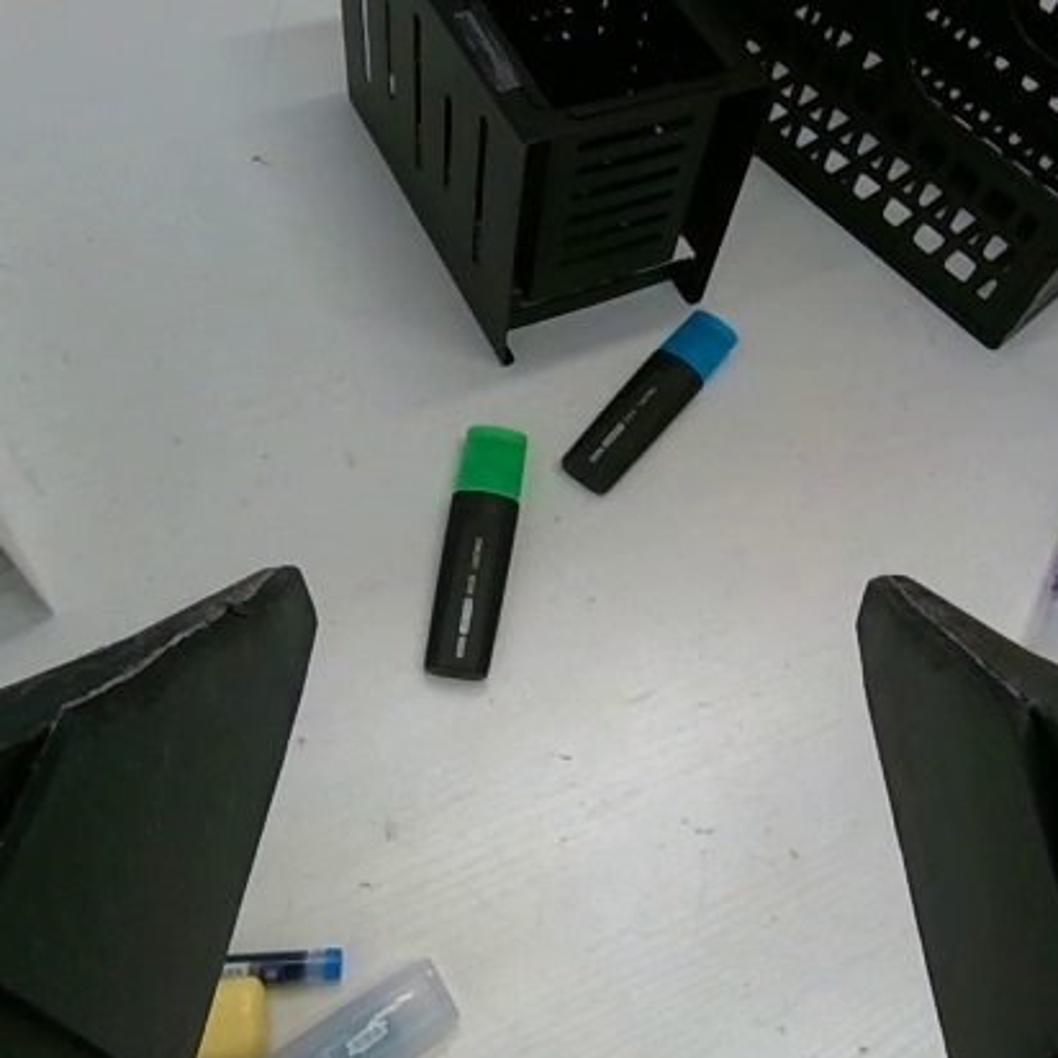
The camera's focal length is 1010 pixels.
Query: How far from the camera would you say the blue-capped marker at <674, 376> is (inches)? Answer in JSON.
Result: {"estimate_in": 17.6}
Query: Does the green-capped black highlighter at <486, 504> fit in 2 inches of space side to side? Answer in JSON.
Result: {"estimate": true}
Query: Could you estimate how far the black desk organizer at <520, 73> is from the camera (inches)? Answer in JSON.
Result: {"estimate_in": 14.3}
